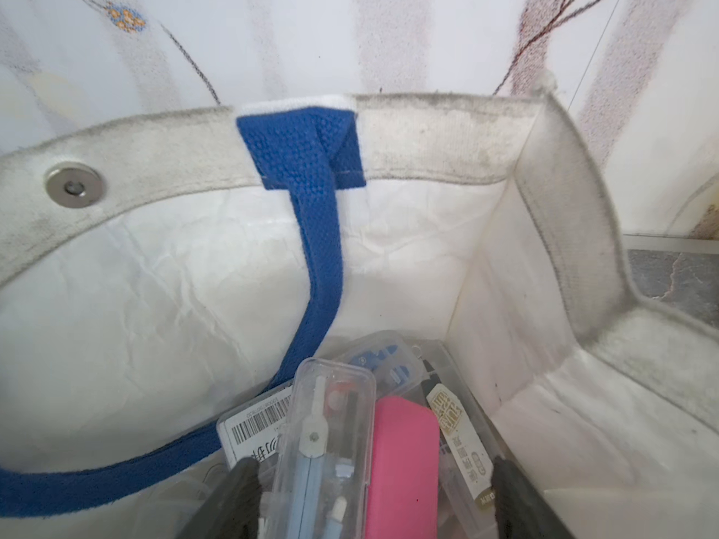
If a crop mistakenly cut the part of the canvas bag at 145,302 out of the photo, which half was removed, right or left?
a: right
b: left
b: left
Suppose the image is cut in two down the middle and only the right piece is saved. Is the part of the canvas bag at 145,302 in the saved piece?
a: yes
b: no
b: no
